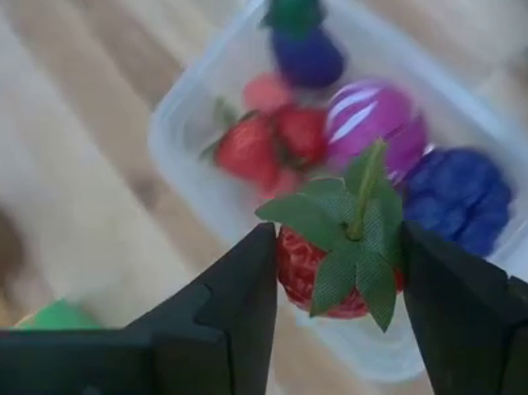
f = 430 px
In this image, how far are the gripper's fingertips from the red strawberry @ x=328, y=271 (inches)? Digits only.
0.7
